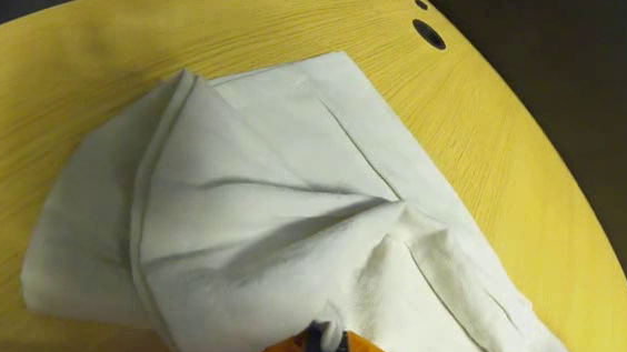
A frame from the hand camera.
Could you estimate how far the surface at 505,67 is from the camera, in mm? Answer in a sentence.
The depth is 477 millimeters.

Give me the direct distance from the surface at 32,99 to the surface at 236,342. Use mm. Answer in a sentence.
I get 157 millimeters.

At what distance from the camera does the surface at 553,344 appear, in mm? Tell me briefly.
About 205 millimeters from the camera.

